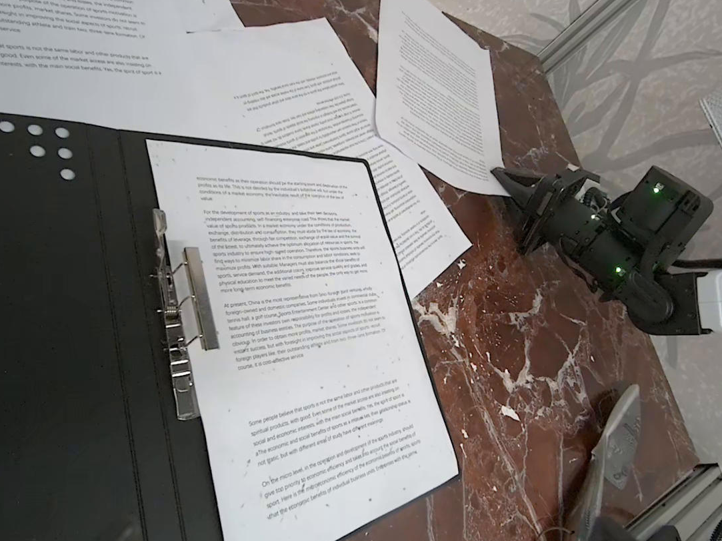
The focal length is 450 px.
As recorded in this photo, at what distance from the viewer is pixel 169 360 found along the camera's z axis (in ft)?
0.953

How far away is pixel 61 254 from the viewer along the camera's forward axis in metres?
0.279

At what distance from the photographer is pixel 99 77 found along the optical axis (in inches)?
13.33

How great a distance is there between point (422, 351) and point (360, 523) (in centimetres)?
15.2

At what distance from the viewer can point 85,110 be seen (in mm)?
323

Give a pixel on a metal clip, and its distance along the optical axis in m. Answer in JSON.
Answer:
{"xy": [195, 294], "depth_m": 0.296}

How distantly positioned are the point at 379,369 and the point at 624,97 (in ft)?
2.326

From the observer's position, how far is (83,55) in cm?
33.8

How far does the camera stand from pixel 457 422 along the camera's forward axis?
1.363 ft

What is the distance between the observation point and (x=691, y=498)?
1.972 feet

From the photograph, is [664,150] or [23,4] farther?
[664,150]

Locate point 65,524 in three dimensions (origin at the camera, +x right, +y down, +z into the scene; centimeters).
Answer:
(-15.6, 12.6, 23.3)

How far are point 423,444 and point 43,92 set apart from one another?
377 millimetres

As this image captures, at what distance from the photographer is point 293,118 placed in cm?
43.8

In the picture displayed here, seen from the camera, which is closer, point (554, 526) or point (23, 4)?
point (23, 4)

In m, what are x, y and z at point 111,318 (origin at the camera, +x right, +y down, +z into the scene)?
(-0.156, 0.028, 0.281)

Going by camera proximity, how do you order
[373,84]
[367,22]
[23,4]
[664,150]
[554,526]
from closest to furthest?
[23,4]
[554,526]
[373,84]
[367,22]
[664,150]

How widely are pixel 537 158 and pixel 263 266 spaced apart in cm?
52.8
